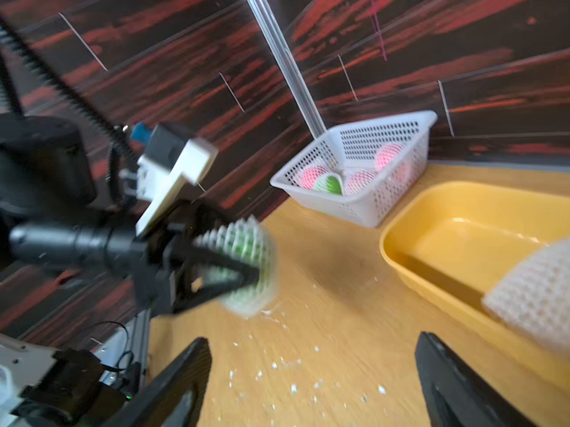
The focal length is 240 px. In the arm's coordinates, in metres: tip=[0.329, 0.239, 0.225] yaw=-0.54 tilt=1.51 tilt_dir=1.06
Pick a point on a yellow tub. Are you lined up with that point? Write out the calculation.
Yellow tub: pixel (470, 228)
Going straight down, the gripper lands: below the picture
Gap right in the picture ≈ 0.161 m
Gap up in the picture ≈ 0.237 m
Picture right, in the arm's axes = (cos(yaw), sin(yaw)) = (cos(-0.54), sin(-0.54)) = (0.858, -0.514)
Picture up, in the arm's axes = (-sin(yaw), cos(yaw)) = (0.514, 0.858)
Move = gap right × picture right + gap up × picture up = 0.161 × (0.858, -0.514) + 0.237 × (0.514, 0.858) = (0.260, 0.121) m
New position = tip + move = (0.329, 0.239) + (0.260, 0.121) = (0.589, 0.360) m
Length of the move = √(0.260² + 0.121²) = 0.287 m
Lined up (within 0.02 m)? 0.287 ≥ 0.02, so no
